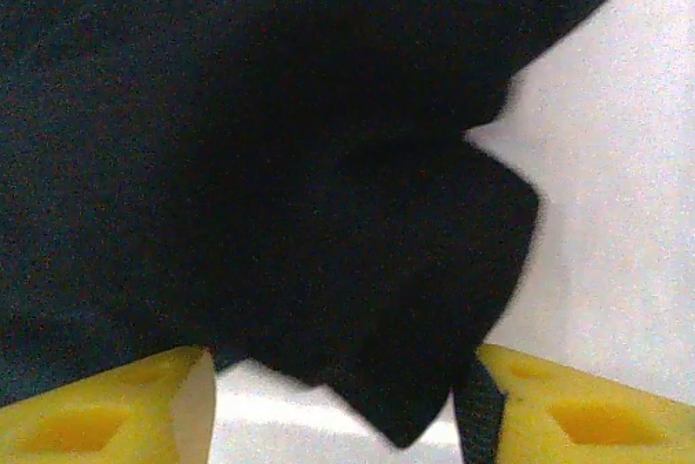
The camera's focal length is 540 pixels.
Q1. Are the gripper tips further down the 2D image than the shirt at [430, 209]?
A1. Yes.

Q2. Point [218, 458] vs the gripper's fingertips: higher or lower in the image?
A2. Lower.

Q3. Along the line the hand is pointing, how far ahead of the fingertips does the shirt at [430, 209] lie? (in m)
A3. 0.019 m.

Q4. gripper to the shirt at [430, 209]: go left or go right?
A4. Right.

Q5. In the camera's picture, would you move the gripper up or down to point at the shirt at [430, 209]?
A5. Up.

